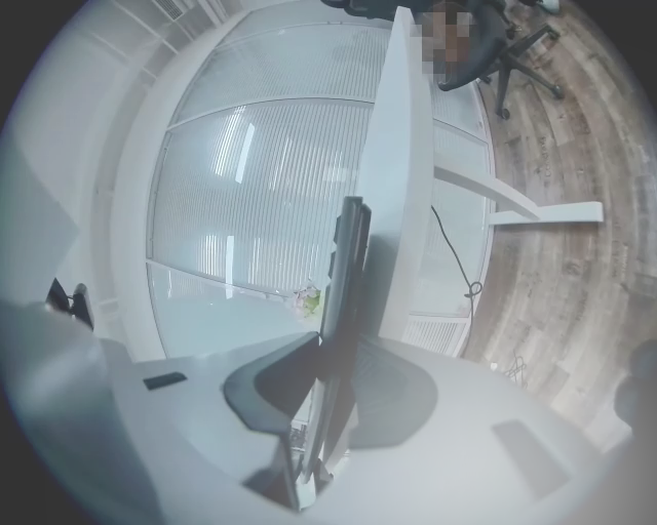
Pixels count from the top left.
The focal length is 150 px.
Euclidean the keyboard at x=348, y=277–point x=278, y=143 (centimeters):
81.6
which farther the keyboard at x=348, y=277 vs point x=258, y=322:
point x=258, y=322
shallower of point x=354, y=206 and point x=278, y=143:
point x=354, y=206
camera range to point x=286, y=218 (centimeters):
66.5
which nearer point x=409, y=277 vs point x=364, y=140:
point x=409, y=277
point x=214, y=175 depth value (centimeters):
65.1
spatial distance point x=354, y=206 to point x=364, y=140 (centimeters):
73.4
